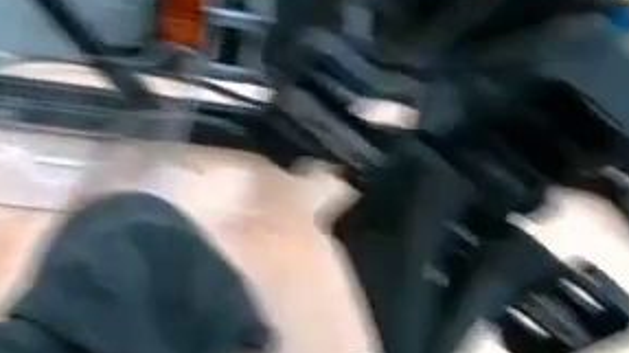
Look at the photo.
- In terms of distance from the camera, does the spot at pixel [139, 222] exceed the spot at pixel [14, 319]?
- Yes.
- In terms of distance from the camera, does the spot at pixel [79, 294] exceed the spot at pixel [134, 128]?
- No.
- In terms of distance from the camera, does the spot at pixel [435, 20] exceed the spot at pixel [362, 340]?
- No.
- Estimate the camera's range to the spot at pixel [505, 189]. Report lengths in centimetres.
- It's 28.7 cm away.
- Give the 3D distance separating the spot at pixel [79, 294] and the spot at pixel [14, 319]. Report lengths in centimetres.
- It's about 4.2 cm.
- Between the spot at pixel [435, 20] and the spot at pixel [505, 189], what's the distance in centimetres?
- About 7.2 cm, straight-line.
